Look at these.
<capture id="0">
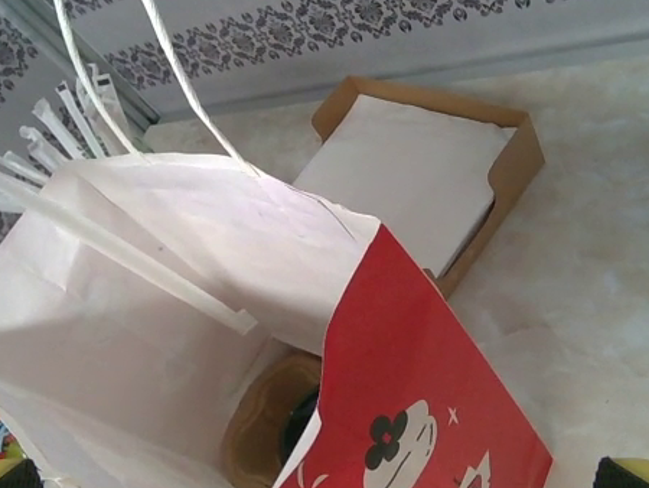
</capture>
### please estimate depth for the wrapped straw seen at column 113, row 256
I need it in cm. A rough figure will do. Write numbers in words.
thirty centimetres

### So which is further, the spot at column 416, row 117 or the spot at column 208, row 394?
the spot at column 416, row 117

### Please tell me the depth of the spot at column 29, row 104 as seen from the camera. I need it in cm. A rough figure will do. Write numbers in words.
seventy-eight centimetres

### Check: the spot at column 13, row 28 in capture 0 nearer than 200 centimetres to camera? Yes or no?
yes

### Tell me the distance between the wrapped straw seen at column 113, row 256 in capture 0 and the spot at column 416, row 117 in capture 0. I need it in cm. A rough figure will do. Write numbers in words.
thirty-two centimetres

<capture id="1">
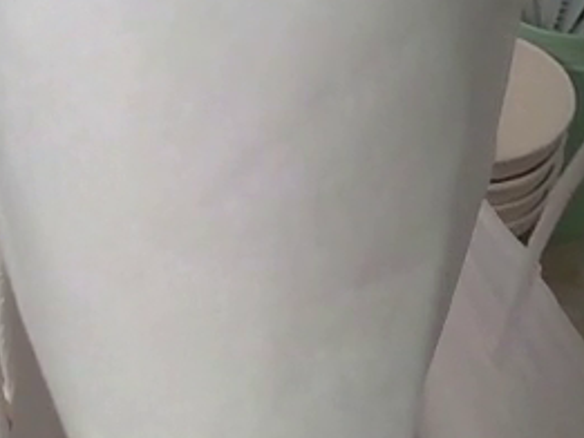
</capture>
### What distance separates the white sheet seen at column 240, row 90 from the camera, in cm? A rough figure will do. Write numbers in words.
five centimetres

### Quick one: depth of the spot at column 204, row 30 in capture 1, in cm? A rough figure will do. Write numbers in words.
five centimetres

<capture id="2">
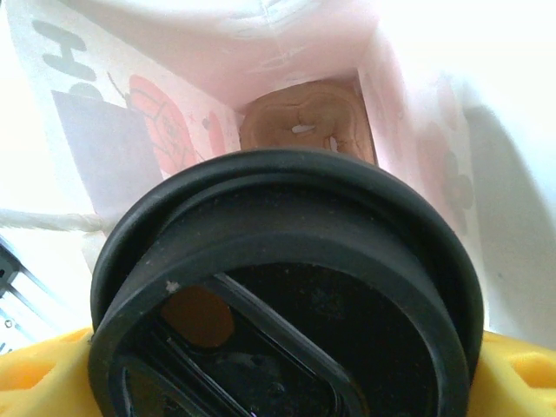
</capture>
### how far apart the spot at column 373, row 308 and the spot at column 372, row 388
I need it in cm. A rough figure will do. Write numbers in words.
two centimetres

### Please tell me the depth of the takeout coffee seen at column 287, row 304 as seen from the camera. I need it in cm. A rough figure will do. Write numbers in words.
six centimetres

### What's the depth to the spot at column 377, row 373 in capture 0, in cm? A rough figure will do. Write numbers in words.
seventeen centimetres

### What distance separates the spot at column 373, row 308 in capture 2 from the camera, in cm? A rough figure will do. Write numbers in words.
six centimetres

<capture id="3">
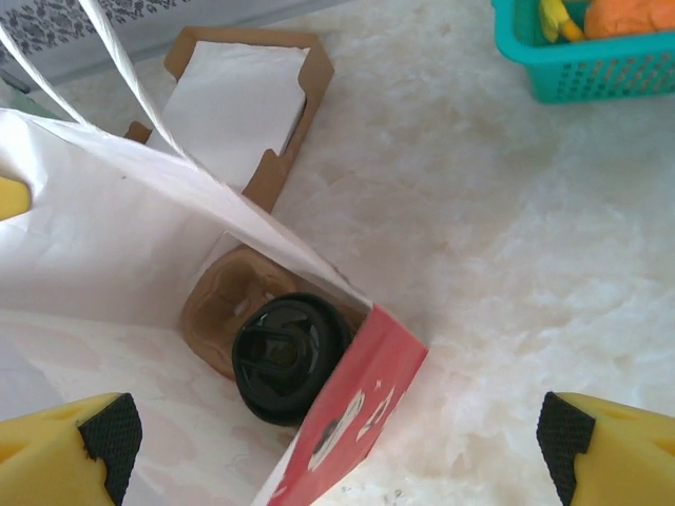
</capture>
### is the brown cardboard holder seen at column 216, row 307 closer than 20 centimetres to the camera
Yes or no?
no

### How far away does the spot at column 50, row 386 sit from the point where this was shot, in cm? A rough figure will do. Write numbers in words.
twenty-one centimetres

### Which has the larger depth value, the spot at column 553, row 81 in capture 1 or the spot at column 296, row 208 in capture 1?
the spot at column 553, row 81 in capture 1

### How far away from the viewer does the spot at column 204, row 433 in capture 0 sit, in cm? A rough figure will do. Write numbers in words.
thirty-eight centimetres

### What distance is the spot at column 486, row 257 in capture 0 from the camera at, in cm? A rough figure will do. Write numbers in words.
forty-five centimetres

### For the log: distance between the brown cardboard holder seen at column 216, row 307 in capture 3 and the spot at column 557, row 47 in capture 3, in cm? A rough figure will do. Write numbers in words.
thirty-five centimetres

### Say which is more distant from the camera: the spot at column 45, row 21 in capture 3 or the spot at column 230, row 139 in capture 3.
the spot at column 45, row 21 in capture 3

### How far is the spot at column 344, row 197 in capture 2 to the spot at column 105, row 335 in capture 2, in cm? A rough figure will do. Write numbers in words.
five centimetres

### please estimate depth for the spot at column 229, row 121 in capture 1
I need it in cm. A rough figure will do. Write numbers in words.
five centimetres

